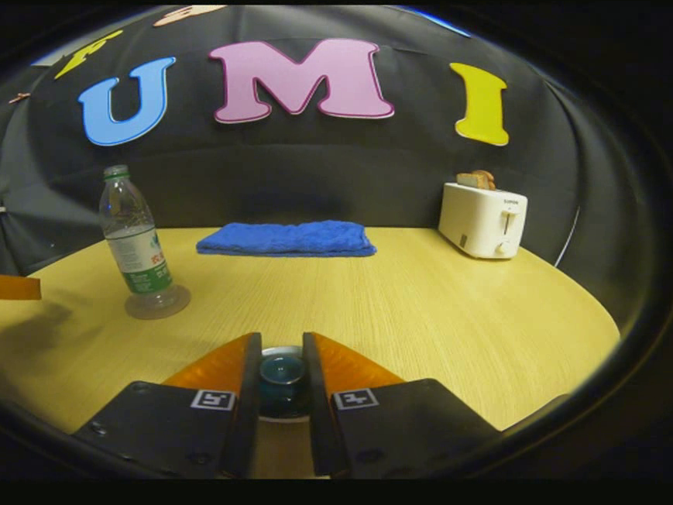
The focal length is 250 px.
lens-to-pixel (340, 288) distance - 366 mm
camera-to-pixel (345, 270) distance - 427 mm
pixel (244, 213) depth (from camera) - 601 mm
